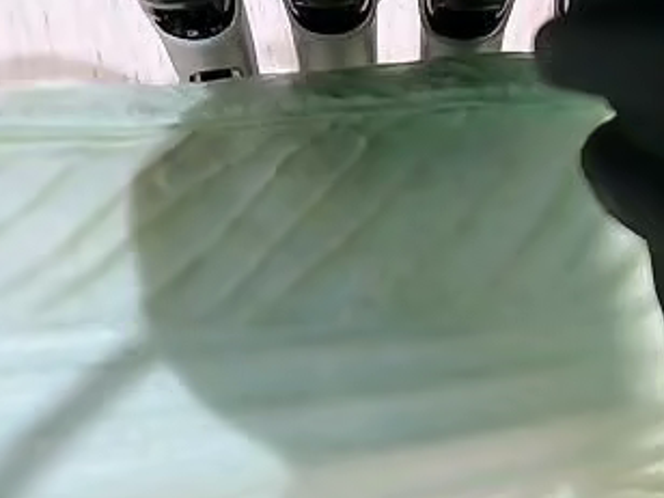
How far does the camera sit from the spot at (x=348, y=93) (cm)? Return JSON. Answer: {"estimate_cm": 9.6}
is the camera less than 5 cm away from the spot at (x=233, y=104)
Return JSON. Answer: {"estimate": false}
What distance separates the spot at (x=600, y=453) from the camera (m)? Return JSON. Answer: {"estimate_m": 0.083}
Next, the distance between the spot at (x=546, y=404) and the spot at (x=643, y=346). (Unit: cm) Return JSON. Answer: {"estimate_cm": 1.6}
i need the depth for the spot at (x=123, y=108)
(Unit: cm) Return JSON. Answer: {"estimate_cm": 10.3}
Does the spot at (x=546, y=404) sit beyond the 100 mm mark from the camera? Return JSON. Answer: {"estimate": false}
